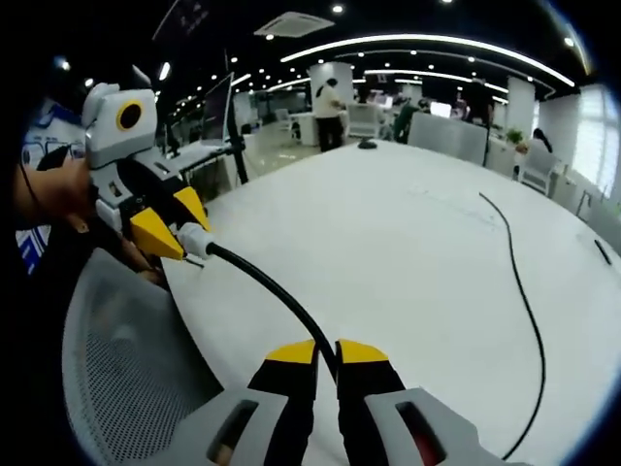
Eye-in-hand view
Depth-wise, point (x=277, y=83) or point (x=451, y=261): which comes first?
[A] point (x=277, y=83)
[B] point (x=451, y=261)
B

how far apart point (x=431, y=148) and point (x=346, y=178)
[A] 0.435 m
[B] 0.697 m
B

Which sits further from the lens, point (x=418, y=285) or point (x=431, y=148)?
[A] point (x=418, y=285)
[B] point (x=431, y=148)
B

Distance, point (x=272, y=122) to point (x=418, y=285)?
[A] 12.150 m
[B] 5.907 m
B

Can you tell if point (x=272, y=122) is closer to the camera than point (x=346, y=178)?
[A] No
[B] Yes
A

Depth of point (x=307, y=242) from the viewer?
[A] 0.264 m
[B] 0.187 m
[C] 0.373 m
C

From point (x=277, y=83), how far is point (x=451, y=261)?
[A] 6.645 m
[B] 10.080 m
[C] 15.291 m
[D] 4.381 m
A

